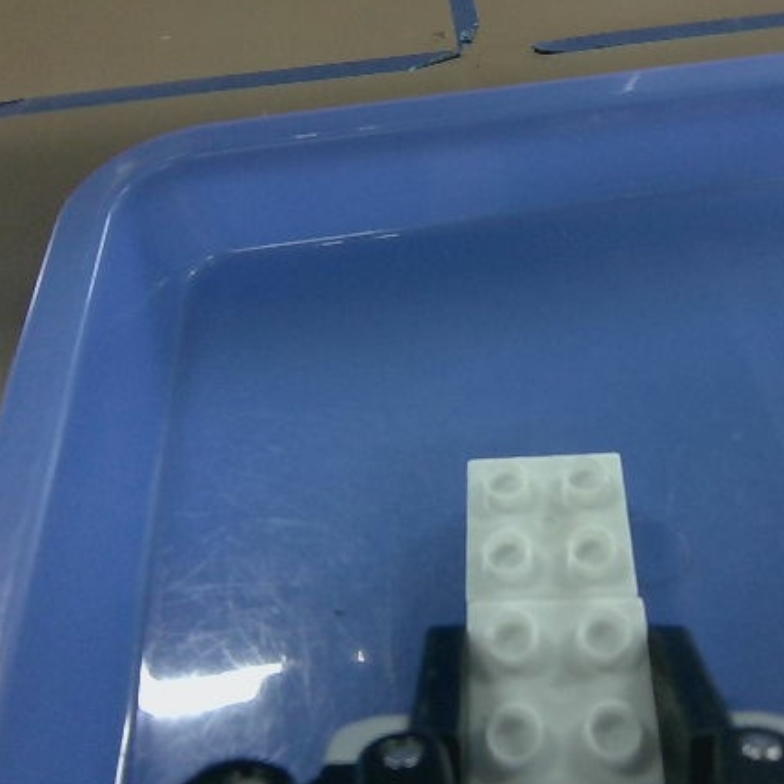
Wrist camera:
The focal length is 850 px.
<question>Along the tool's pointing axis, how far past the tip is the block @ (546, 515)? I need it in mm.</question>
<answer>14 mm along the approach axis.</answer>
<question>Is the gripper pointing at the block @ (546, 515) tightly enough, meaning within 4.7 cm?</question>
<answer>Yes.</answer>
